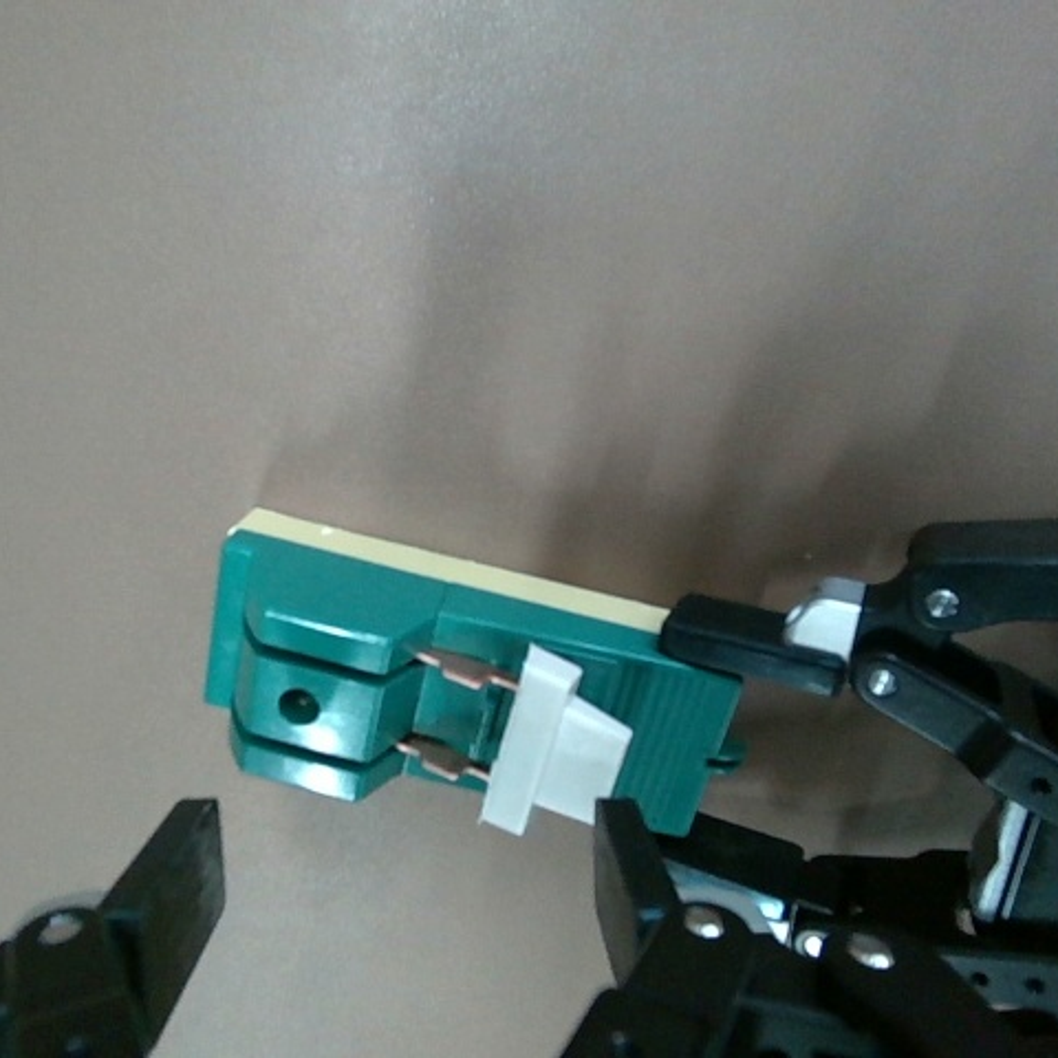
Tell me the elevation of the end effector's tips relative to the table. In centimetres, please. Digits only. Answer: 6.1
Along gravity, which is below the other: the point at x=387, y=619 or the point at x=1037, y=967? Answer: point at x=387, y=619
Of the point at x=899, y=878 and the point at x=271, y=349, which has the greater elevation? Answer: point at x=899, y=878
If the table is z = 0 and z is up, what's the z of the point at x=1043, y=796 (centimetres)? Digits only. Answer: 5.5
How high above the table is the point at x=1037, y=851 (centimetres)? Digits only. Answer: 5.3
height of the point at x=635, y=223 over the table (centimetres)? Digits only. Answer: 0.0
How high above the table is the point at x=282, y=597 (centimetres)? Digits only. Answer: 4.1
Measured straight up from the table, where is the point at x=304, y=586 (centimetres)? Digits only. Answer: 3.5
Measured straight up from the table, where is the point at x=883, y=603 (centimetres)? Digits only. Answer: 3.4
